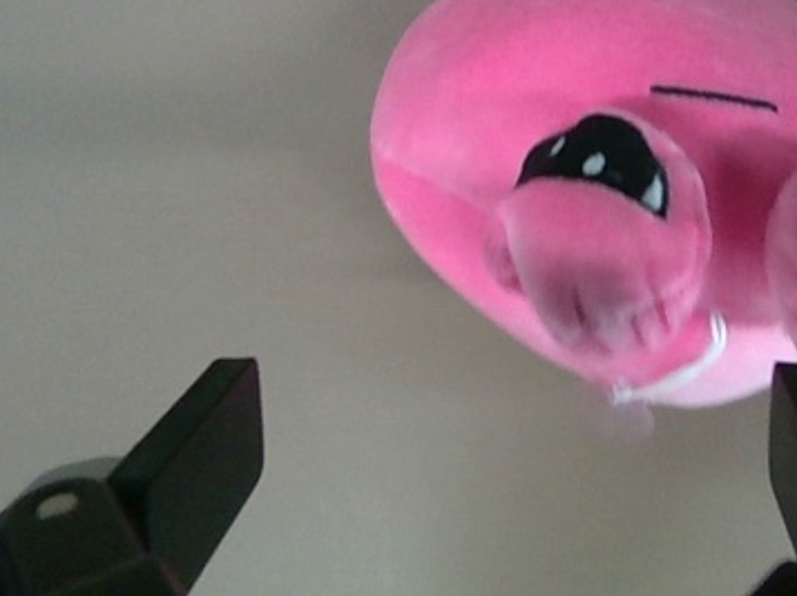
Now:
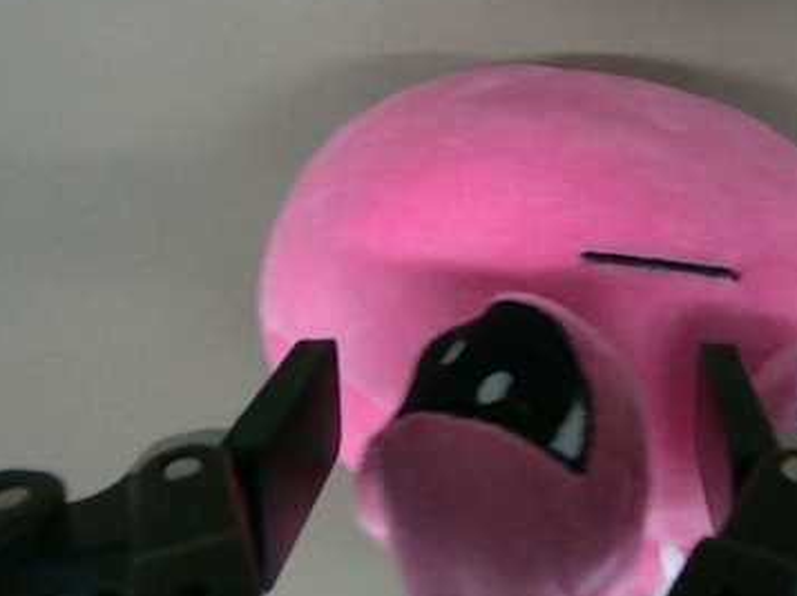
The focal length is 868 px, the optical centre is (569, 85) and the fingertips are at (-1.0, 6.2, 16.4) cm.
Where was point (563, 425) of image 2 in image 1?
[648, 188]
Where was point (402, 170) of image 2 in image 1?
[500, 24]
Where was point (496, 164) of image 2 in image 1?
[579, 18]
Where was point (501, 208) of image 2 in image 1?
[584, 51]
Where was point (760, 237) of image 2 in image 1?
[794, 80]
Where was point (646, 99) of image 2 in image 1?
out of view
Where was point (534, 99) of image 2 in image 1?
out of view
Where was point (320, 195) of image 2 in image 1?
[427, 48]
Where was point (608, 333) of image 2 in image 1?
[675, 140]
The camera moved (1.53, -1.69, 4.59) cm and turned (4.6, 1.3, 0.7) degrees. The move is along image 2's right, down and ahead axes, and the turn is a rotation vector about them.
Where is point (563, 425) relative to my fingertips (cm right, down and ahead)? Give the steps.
In image 1: (648, 188)
Lens distortion: small
With the camera's turn undone = (648, 188) rotated by (-4.6, -1.3, -0.7) degrees = (631, 258)
Parallax in y = 258 - 425 = -167 px
Pixels from centre = 258 - 85 = 173 px
Depth = (focal length · move down - pixels from centre · move ahead) / parallax = (868 · (-1.69) - 173 · 4.59) / (-167) = (-1466.92 - 794.07) / (-167) = -2260.99 / (-167) = 13.5 cm
Right of the camera = (x - centre x) · depth / focal length = (563 - 569) · 13.5 / 868 = -0.1 cm
Down from the camera = (y - centre y) · depth / focal length = (425 - 85) · 13.5 / 868 = 5.3 cm
From the fingertips = (right, down, depth) - fingertips = (-0.1, 5.3, 13.5) - (-1.0, 6.2, 16.4) = (0.9, -0.9, -2.9) cm
Is that point where the fingertips would close? maybe
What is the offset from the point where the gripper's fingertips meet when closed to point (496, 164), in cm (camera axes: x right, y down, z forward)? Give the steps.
In image 1: (579, 18)
Lens distortion: small
With the camera's turn undone = (579, 18) rotated by (-4.6, -1.3, -0.7) degrees = (559, 88)
Parallax in y = 88 - 164 = -76 px
Pixels from centre = 88 - 85 = 3 px
Depth = (focal length · move down - pixels from centre · move ahead) / parallax = (868 · (-1.69) - 3 · 4.59) / (-76) = (-1466.92 - 13.77) / (-76) = -1480.69 / (-76) = 19.5 cm
Right of the camera = (x - centre x) · depth / focal length = (496 - 569) · 19.5 / 868 = -1.6 cm
Down from the camera = (y - centre y) · depth / focal length = (164 - 85) · 19.5 / 868 = 1.8 cm
From the fingertips = (right, down, depth) - fingertips = (-1.6, 1.8, 19.5) - (-1.0, 6.2, 16.4) = (-0.6, -4.4, 3.1) cm
Is that point where the fingertips would close? no
